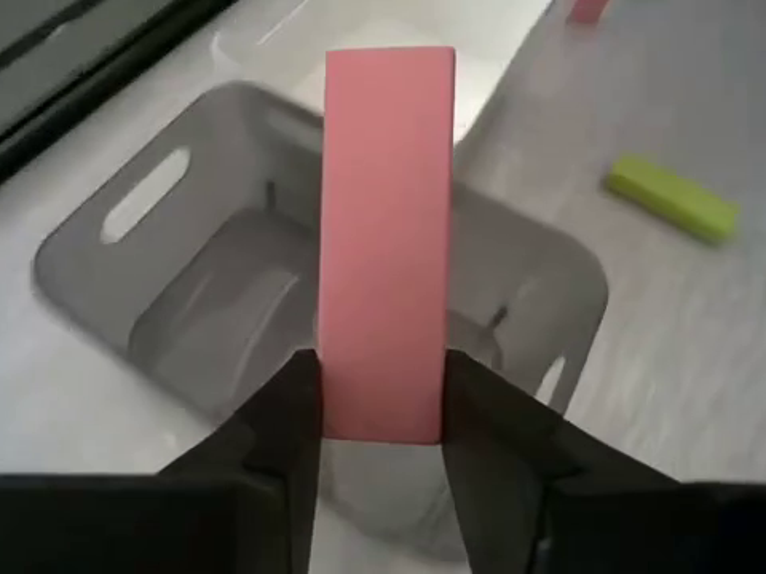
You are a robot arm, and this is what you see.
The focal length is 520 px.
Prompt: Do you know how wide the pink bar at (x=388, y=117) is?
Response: 2.4 centimeters

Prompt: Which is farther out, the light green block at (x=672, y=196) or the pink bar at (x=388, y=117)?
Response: The light green block

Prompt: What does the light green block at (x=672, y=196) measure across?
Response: 2.7 centimeters

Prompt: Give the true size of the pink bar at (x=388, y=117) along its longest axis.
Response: 7.5 centimeters

